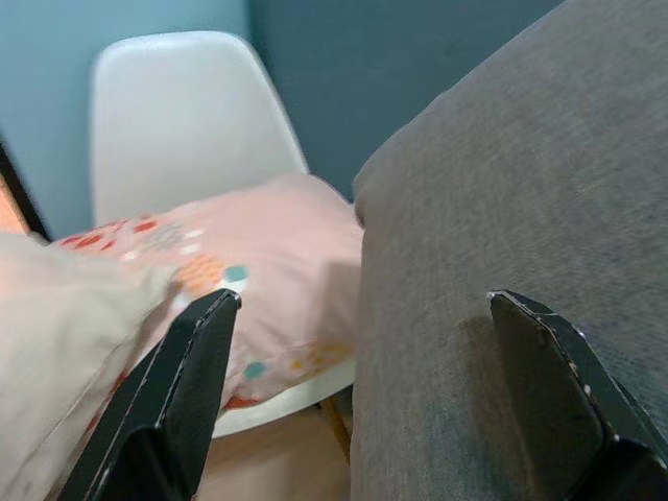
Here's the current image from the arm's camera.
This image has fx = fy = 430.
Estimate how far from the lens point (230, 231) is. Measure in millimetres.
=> 563 millimetres
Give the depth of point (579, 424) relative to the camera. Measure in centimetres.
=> 7.3 centimetres
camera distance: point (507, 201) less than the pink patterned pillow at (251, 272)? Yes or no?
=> yes
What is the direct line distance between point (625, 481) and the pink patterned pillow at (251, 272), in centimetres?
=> 47.5 centimetres
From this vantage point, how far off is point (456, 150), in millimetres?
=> 176 millimetres
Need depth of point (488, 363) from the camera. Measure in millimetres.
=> 115 millimetres
